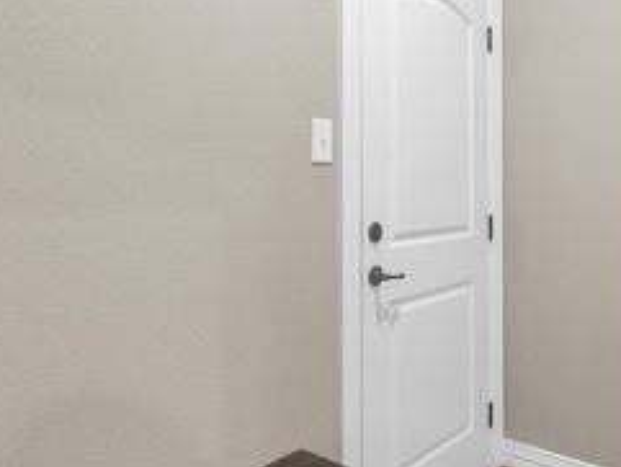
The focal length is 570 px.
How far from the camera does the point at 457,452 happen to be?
221 centimetres

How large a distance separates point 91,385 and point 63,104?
0.54m

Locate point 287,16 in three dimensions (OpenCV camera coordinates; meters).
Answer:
(-0.04, -0.58, 1.50)

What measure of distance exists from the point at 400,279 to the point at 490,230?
64 cm

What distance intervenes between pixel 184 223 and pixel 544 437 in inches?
71.1

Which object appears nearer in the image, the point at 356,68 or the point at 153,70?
the point at 153,70

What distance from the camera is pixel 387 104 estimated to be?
182 cm

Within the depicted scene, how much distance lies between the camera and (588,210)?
2090 millimetres

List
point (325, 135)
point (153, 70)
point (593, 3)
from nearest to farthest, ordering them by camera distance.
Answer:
point (153, 70) < point (325, 135) < point (593, 3)

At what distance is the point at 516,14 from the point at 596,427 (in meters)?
1.70

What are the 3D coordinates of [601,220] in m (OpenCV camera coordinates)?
(1.14, -0.05, 2.06)

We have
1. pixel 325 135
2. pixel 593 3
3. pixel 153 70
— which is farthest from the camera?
pixel 593 3

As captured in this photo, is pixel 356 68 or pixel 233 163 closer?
pixel 233 163

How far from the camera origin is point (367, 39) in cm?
173

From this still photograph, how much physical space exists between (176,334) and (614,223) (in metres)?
1.62

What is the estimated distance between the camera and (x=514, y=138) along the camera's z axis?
7.49 feet

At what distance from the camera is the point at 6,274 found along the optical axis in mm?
1109

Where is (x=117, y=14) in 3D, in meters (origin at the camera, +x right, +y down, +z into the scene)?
(-0.37, -0.45, 1.20)

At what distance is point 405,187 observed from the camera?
190 centimetres

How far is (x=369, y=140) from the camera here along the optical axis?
176 cm

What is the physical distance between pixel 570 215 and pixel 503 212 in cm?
29

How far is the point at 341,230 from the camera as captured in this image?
1.69m

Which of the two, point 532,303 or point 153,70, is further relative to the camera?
point 532,303
